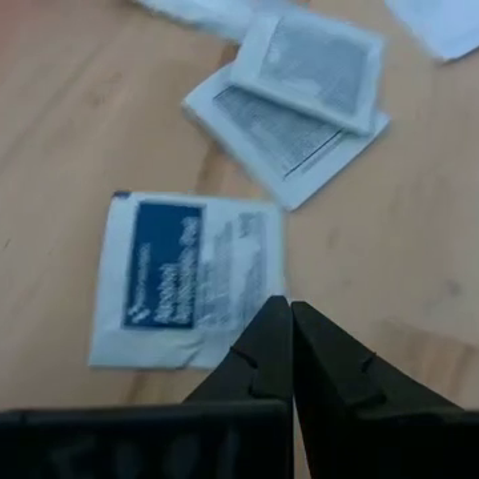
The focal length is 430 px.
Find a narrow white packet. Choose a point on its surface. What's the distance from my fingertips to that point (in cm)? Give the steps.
Where the fingertips would meet: at (295, 317), depth ≈ 11.0 cm
Narrow white packet: at (309, 57), depth ≈ 15.2 cm
Ahead = object depth − fingertip depth = 15.2 − 11.0 = 4.2 cm
Right of the fingertips ≈ 0.9 cm
Down from the fingertips ≈ -8.4 cm
Total distance = √(ahead² + right² + down²) = √(4.2² + 0.9² + (-8.4)²) = 9.4 cm
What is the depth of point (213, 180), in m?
0.13
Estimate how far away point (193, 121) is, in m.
0.14
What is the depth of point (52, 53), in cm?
13.7
